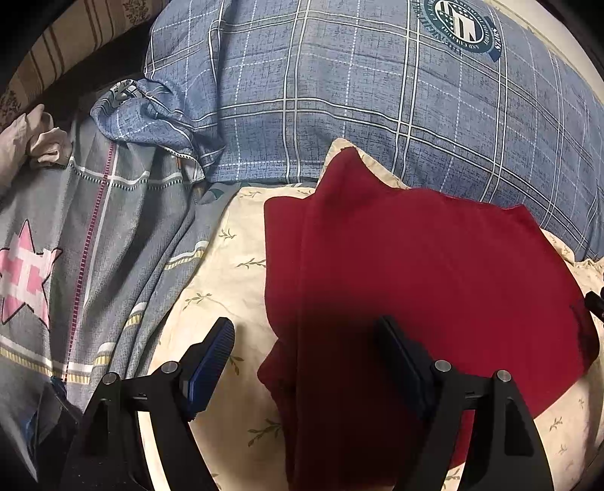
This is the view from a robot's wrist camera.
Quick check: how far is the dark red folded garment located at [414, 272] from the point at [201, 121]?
~12.0 in
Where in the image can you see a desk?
No desk in view, so I can't say.
